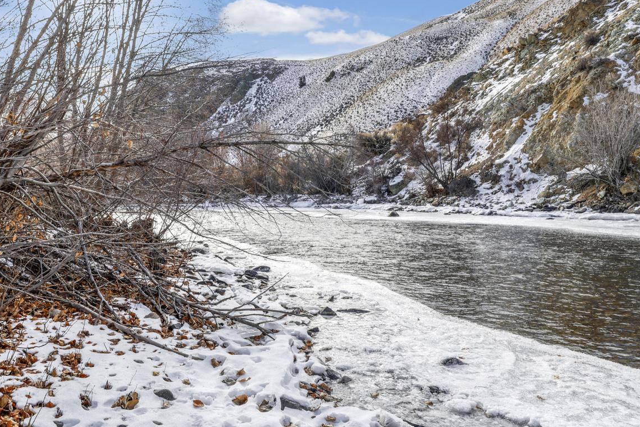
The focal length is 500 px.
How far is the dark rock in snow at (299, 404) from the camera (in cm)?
388.1
